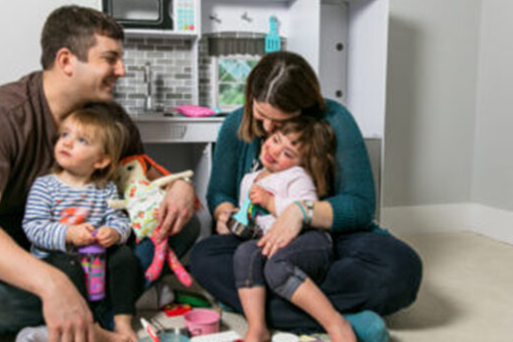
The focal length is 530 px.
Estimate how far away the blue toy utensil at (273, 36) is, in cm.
281.1
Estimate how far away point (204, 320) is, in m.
1.617
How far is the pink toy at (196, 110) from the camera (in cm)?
242.0
